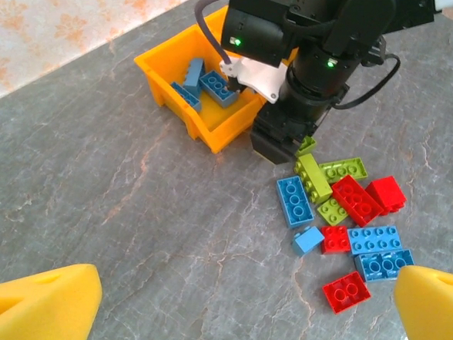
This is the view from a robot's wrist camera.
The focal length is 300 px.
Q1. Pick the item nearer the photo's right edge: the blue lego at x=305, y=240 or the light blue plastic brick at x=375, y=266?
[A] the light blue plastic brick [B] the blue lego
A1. A

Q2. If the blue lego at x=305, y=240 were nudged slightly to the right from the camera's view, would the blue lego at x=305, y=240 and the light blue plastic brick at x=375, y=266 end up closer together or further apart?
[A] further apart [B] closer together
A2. B

